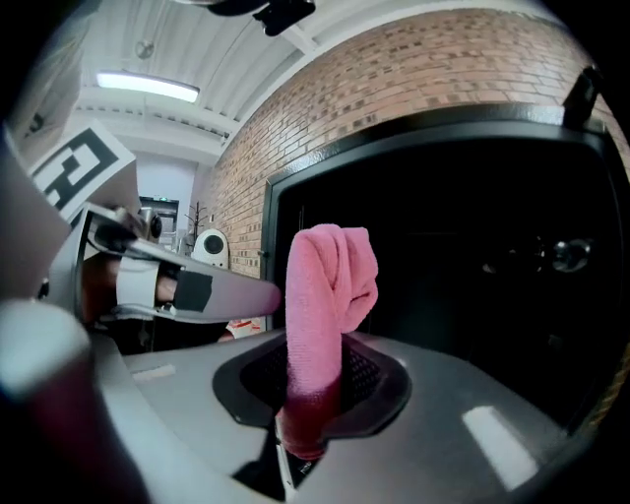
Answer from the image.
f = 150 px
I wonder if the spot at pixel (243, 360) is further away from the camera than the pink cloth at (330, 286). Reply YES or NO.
NO
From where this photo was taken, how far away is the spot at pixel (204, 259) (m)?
1.045
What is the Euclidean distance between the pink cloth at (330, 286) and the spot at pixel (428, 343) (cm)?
39.3
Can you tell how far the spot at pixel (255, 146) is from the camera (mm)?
1005
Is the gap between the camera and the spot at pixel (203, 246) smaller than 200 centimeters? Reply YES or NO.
YES
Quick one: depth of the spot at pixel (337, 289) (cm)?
9.0
